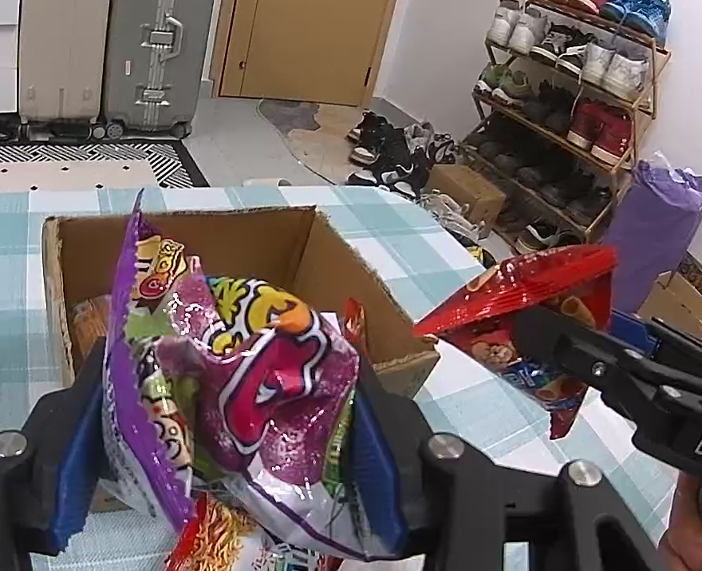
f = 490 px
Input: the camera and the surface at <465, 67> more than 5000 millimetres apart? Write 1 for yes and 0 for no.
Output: 0
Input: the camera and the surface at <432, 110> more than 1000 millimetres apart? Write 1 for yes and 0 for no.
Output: 1
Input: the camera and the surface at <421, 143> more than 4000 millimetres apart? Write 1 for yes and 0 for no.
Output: 0
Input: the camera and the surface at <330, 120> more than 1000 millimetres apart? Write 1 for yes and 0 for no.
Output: 1
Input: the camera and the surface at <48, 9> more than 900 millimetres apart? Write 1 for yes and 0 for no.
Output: 1
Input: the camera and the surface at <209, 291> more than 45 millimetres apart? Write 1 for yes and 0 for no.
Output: 1
